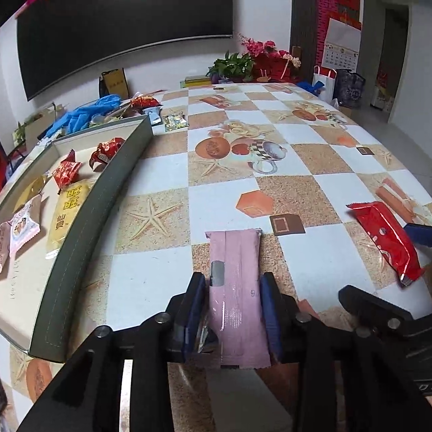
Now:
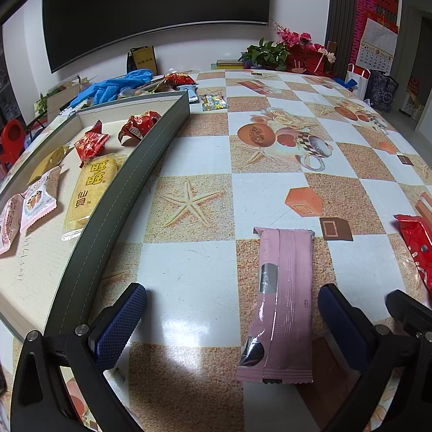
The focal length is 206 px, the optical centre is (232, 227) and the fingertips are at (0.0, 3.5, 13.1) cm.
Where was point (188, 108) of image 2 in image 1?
[150, 130]
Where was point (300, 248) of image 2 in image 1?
[245, 245]
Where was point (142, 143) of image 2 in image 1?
[107, 168]
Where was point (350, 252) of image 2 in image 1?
[303, 243]
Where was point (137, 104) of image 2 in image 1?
[104, 131]
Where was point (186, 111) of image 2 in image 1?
[149, 134]
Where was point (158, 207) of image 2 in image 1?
[126, 223]
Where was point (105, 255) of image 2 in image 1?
[82, 268]
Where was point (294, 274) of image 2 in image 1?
[240, 268]
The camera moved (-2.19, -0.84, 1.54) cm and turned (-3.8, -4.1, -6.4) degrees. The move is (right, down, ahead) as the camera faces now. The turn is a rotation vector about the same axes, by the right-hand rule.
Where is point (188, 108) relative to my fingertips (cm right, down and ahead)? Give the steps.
Same point in image 1: (150, 130)
Lens distortion: too large to triangulate
Estimated depth ≈ 21.9 cm
Right of the camera ≈ -5.5 cm
Down from the camera ≈ -14.8 cm
Offset = (right, down, depth) − fingertips = (-5.5, -14.8, 21.9) − (0.0, 3.5, 13.1) = (-5.5, -18.3, 8.8) cm
Between the fingers? no
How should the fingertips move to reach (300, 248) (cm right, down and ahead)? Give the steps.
Same point in image 1: (245, 245)
Lens distortion: small
Corrected for the turn = (245, 245) rotated by (3.8, 4.1, 6.4) degrees = (258, 234)
Disparity in x = 258 − 300 = -42 px
Pixels from centre = 258 − 232 = 26 px
Depth = (focal length × move right − pixels from centre × move ahead) ÷ disparity = (206 × (-2.19) − 26 × 1.54) ÷ (-42) = (-451.14 − 40.04) ÷ (-42) = -491.18 ÷ (-42) = 11.7 cm
Right of the camera = (x − centre x) × depth ÷ focal length = (300 − 232) × 11.7 ÷ 206 = 3.9 cm
Down from the camera = (y − centre y) × depth ÷ focal length = (248 − 227) × 11.7 ÷ 206 = 1.2 cm
Offset = (right, down, depth) − fingertips = (3.9, 1.2, 11.7) − (0.0, 3.5, 13.1) = (3.9, -2.3, -1.4) cm
Between the fingers? no
